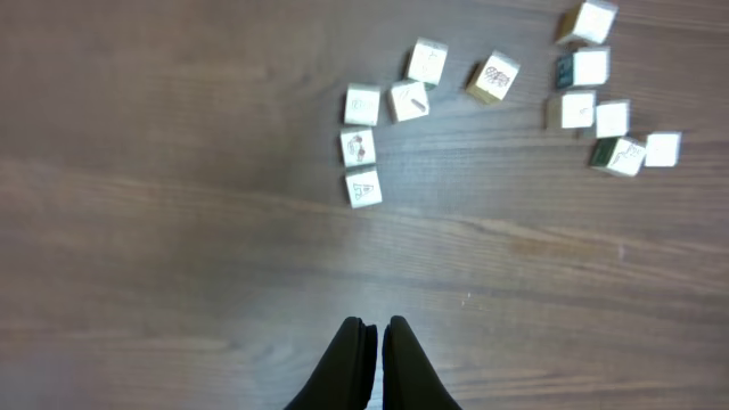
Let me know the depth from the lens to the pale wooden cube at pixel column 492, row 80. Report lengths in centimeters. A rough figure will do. 34 cm
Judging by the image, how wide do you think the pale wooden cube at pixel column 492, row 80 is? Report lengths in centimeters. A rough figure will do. 3 cm
